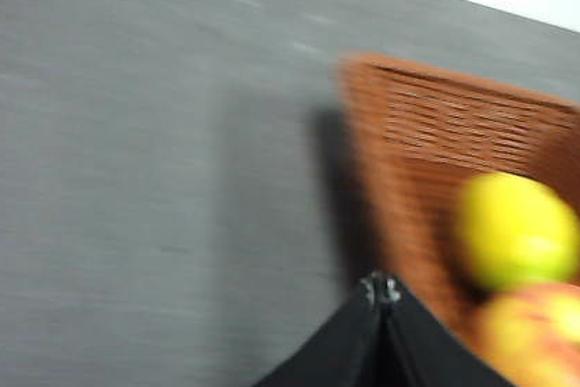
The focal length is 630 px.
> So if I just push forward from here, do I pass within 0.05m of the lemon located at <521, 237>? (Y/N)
N
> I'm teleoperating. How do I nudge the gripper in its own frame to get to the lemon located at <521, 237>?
You'd move 6.4cm to the right, 6.0cm down and 14.6cm forward.
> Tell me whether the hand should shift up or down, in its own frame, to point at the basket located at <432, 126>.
The gripper should go down.
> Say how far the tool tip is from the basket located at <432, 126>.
Distance is 29.2cm.
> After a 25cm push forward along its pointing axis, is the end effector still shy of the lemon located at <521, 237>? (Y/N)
N
